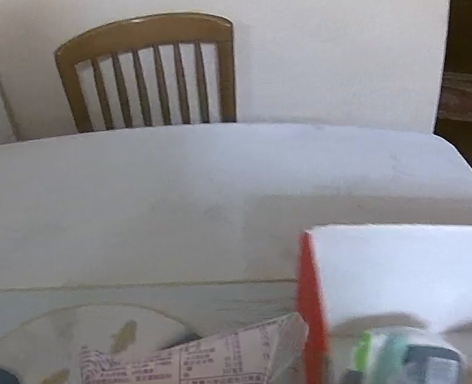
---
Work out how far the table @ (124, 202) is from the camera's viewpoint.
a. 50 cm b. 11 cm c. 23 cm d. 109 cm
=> a.
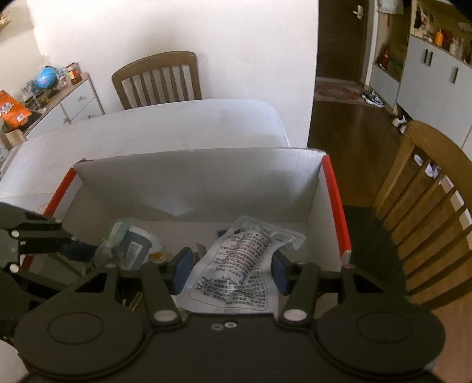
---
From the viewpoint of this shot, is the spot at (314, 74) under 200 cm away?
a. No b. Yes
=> b.
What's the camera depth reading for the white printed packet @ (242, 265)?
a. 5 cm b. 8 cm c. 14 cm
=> c.
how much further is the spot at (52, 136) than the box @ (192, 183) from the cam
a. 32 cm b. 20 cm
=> a.
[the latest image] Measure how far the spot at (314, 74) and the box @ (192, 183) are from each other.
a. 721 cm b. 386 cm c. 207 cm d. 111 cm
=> d.
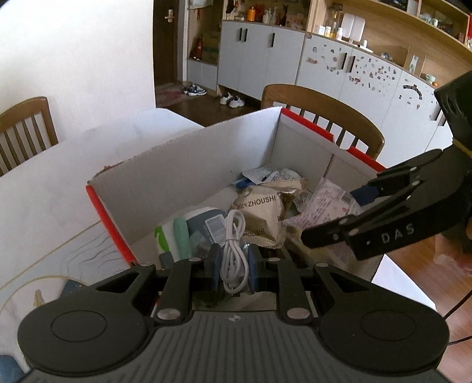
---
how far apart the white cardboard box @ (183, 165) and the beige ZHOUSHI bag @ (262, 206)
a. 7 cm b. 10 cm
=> b.
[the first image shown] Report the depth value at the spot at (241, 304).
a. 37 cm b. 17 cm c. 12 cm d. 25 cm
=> a.
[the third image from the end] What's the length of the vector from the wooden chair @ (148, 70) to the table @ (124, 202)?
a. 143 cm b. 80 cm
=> b.
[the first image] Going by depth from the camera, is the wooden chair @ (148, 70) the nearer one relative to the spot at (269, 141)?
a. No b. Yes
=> a.
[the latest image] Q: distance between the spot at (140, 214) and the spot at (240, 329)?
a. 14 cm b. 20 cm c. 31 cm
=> b.
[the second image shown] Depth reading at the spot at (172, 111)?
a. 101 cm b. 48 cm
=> b.
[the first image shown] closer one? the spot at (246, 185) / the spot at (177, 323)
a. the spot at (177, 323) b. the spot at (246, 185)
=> a.
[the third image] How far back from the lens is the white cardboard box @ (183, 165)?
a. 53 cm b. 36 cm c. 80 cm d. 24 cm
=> d.
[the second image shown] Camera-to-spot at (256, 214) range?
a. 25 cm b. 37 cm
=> a.
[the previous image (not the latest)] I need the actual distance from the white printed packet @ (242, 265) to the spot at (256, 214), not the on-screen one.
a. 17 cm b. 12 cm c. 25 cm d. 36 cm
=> b.
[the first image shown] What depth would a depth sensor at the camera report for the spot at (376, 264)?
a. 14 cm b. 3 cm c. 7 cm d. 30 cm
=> d.
